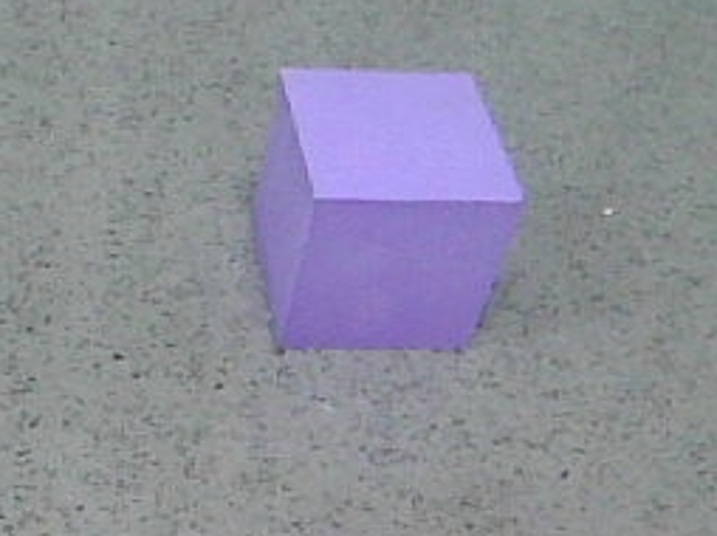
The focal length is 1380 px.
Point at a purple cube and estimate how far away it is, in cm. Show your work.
Location: (388, 207)
Opposite edges: (386, 344), (392, 71)
Apparent size = √((392 - 386)² + (344 - 71)²) = 273 px
Real size ≈ 8.2 cm
Distance = focal length × real size / apparent size = 1380 × 8.2 / 273 = 41.5 cm
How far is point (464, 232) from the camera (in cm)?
39.1
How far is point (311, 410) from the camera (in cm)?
40.4
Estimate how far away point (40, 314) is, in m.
0.419
